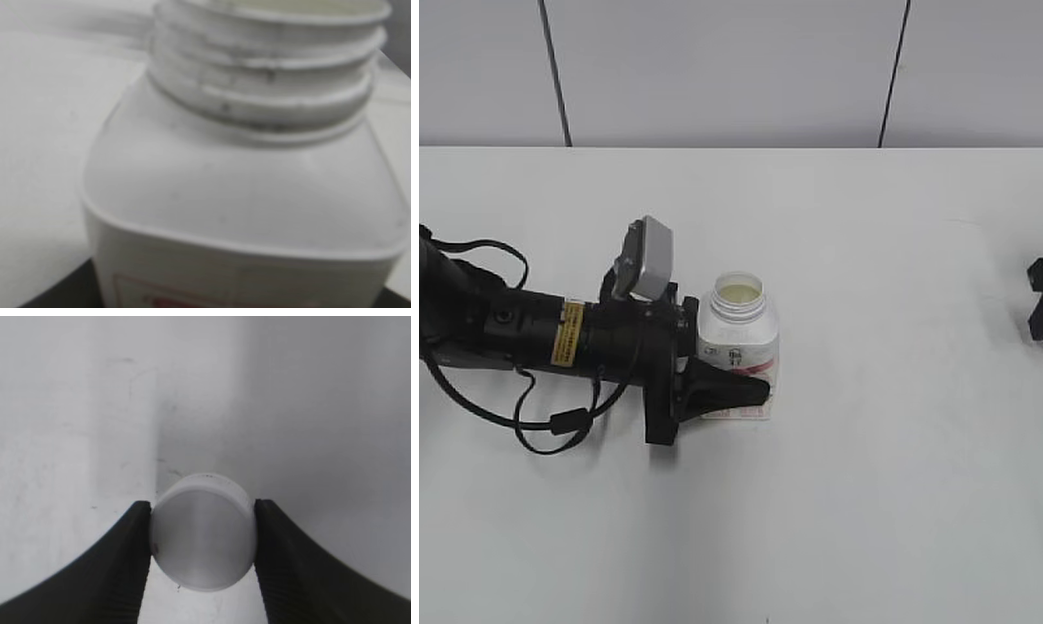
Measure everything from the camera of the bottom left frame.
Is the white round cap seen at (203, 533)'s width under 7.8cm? Yes
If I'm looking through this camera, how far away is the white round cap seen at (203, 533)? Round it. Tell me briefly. It's roughly 11cm from the lens.
